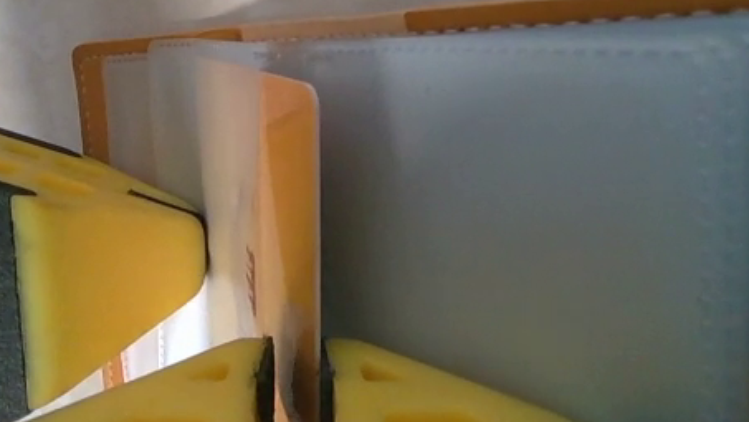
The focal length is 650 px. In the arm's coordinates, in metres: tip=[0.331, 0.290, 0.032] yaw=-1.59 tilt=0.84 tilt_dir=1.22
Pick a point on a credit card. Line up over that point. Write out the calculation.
Credit card: at (290, 217)
Spot straight below the gripper: (297, 370)
Error right in the image ≈ -0.002 m
Error up in the image ≈ 0.023 m
Image right, in the arm's axes = (cos(yaw), sin(yaw)) = (cos(-1.59), sin(-1.59)) = (-0.019, -1.000)
Image up, in the arm's axes = (-sin(yaw), cos(yaw)) = (1.000, -0.019)
Move = error right × image right + error up × image up = -0.002 × (-0.019, -1.000) + 0.023 × (1.000, -0.019) = (0.023, 0.002) m
Target = tip + move = (0.331, 0.290) + (0.023, 0.002) = (0.354, 0.292) m
Length of the move = √(0.023² + 0.002²) = 0.023 m
Lined up before the move (within 0.02 m)? 0.023 ≥ 0.02, so no
